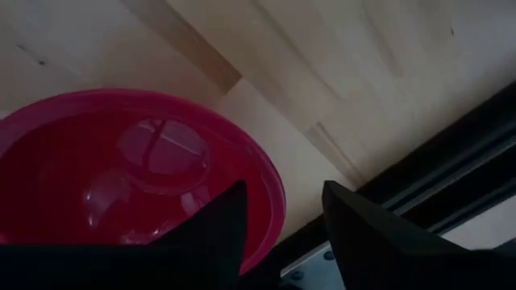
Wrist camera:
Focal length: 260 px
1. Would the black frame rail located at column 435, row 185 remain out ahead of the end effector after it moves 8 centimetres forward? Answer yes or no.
No.
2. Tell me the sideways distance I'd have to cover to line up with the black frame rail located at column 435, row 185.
Best guess: 104 millimetres right.
